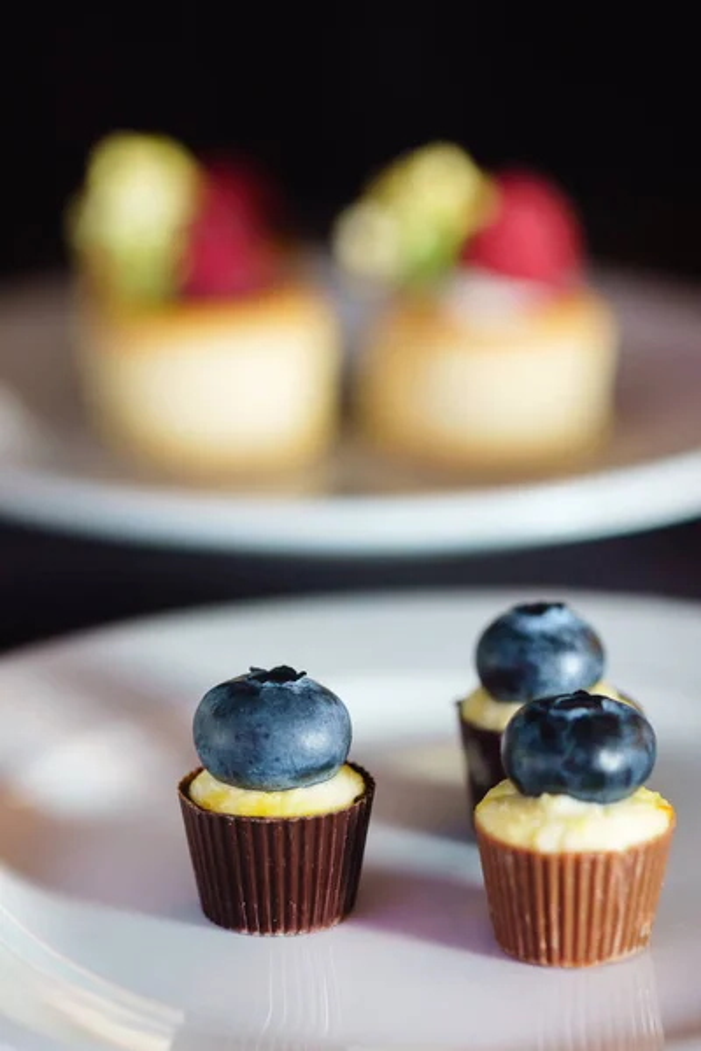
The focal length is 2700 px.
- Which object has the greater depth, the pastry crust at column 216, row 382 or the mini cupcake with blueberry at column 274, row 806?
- The pastry crust.
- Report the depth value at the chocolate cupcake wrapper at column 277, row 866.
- 306 mm.
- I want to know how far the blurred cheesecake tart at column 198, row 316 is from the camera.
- 530 mm.
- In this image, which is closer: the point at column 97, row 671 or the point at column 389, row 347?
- The point at column 97, row 671.
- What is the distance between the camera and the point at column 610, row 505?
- 429 mm.
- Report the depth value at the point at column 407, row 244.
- 534 mm.
